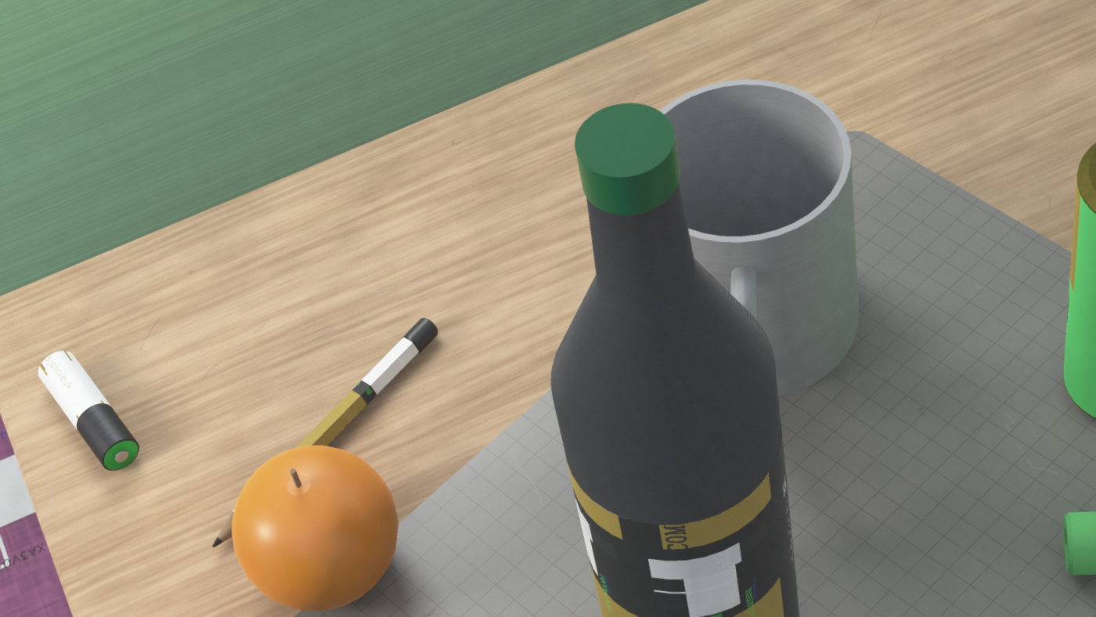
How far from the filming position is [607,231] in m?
0.682

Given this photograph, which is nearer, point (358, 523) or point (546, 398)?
point (358, 523)

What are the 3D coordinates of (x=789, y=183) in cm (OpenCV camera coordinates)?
(10.6, -5.5, 98.8)

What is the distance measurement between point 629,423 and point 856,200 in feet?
1.120

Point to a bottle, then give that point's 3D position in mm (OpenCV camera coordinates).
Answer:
(668,401), at (39, 30, 721)

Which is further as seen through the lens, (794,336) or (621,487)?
(794,336)

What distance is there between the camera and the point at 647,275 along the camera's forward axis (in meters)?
0.693

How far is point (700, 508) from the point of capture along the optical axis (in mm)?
754

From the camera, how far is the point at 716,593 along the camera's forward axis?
79.7 centimetres

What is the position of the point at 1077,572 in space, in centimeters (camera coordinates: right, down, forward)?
(20.9, 10.4, 88.7)

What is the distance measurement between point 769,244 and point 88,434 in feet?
1.046

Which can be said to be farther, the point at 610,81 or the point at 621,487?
the point at 610,81

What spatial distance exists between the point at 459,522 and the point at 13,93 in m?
0.354

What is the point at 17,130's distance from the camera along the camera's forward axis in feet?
3.772

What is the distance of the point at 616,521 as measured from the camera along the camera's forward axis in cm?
76.9

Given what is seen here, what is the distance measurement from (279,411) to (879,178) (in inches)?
11.67

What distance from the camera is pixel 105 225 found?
4.004ft

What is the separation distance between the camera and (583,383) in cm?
73.3
